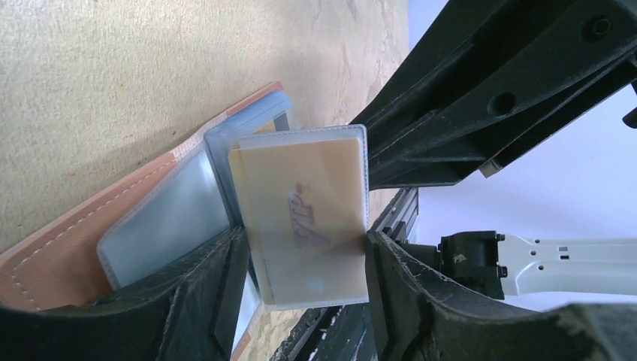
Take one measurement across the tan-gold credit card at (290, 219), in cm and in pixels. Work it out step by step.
Real size ~ 5.2 cm
Opposite edges: (244, 224), (367, 213)
Size in the image = sqrt((367 - 244)**2 + (224 - 213)**2) = 123 px
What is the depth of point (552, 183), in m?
0.63
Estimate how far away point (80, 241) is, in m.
0.10
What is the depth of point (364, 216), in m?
0.14
